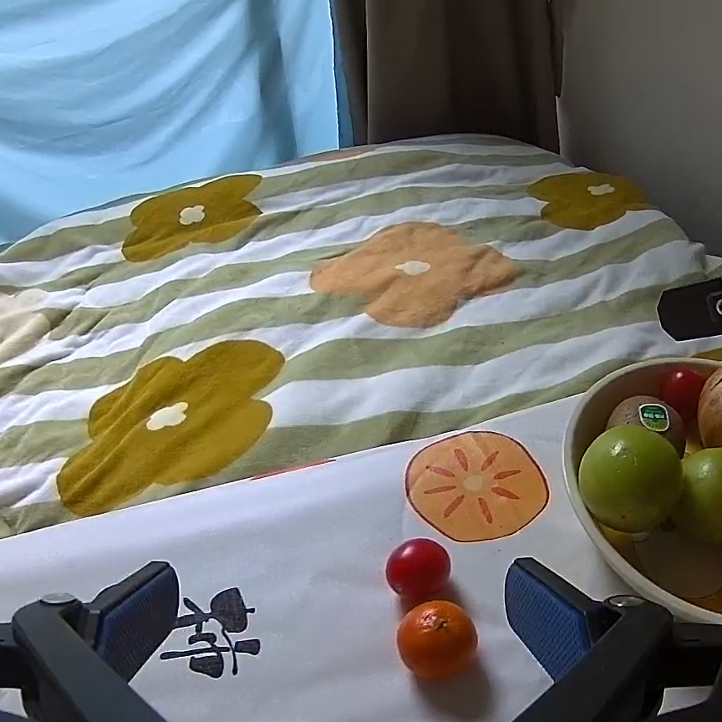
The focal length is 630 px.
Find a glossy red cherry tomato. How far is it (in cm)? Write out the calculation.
Position in the image: (417, 566)
Endpoints: (387, 580), (449, 559)
Apparent size = √((449 − 387)² + (580 − 559)²) = 65 px
Real size ≈ 3.3 cm
Distance from the camera = focal length × real size / apparent size = 630 × 3.3 / 65 = 32.0 cm
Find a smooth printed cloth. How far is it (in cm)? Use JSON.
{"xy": [302, 519], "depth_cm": 35.5}
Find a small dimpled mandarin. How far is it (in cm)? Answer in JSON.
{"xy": [436, 640], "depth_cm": 26.3}
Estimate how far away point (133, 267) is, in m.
1.004
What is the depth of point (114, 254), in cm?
105.0
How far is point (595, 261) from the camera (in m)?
0.843
